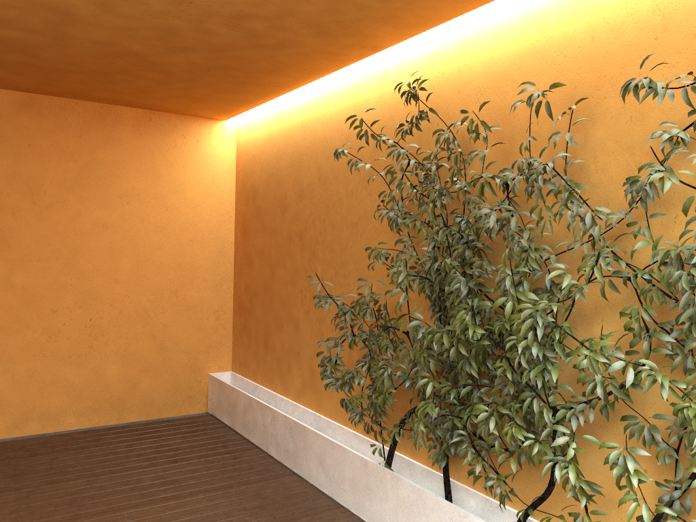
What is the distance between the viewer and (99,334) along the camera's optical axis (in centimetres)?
561

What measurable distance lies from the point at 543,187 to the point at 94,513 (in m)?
3.32

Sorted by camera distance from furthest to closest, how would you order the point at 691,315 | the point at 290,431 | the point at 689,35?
the point at 290,431
the point at 689,35
the point at 691,315

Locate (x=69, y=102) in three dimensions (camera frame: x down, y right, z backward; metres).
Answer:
(-1.42, -2.50, -5.41)

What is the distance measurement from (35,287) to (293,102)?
2.79 meters

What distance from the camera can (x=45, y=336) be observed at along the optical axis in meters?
5.36

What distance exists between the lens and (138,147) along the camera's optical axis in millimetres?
5744

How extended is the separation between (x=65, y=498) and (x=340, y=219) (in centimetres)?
268

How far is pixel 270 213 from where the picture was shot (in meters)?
5.56

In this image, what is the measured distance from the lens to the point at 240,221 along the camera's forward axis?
6.17 metres

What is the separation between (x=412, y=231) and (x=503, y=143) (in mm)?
869

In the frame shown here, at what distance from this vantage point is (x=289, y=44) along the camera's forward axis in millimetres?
3819

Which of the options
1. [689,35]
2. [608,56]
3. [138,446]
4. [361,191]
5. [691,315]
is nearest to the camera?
[691,315]

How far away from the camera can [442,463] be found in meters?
3.37

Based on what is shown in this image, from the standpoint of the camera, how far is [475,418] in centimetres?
285

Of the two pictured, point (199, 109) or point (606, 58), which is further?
point (199, 109)

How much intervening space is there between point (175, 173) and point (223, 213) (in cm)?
62

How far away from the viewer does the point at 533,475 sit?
2995mm

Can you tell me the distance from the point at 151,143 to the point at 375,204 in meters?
2.76

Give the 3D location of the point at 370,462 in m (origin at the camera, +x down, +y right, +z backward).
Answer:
(1.25, 0.14, -3.74)

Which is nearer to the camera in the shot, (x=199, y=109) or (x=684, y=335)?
(x=684, y=335)

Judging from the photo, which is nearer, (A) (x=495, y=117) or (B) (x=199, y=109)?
(A) (x=495, y=117)

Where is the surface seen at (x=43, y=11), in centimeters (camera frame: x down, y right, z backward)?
(-139, -171, -337)
